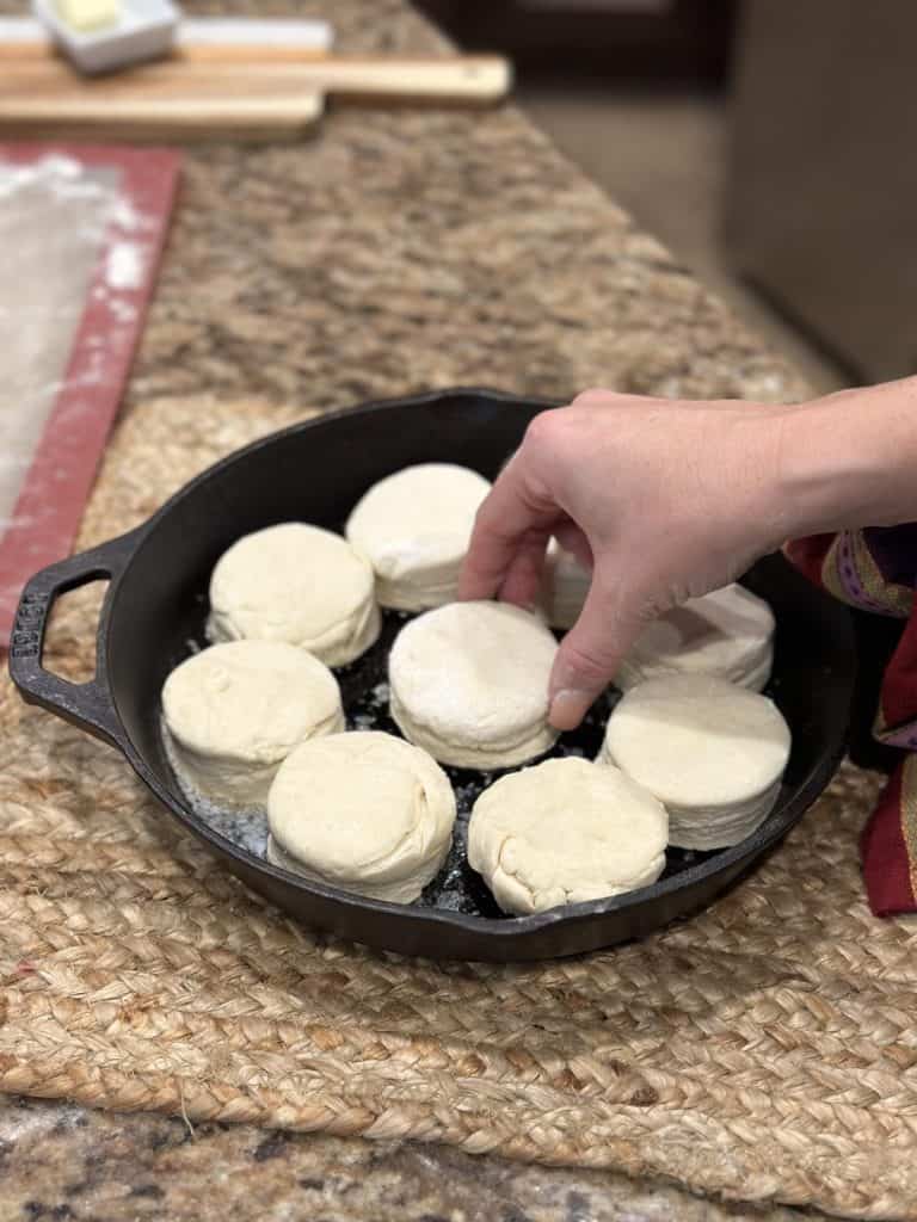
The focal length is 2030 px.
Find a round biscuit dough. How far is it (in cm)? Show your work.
Location: (566, 835)
Edge pixels: (468, 844), (666, 826)
Apparent size = √((666 - 468)² + (844 - 826)²) = 199 px
Physical size ≈ 6.5 cm
Depth = focal length · physical size / apparent size = 2030 · 6.5 / 199 = 66.3 cm
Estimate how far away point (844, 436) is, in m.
0.621
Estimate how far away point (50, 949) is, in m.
0.687
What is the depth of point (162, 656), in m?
0.763
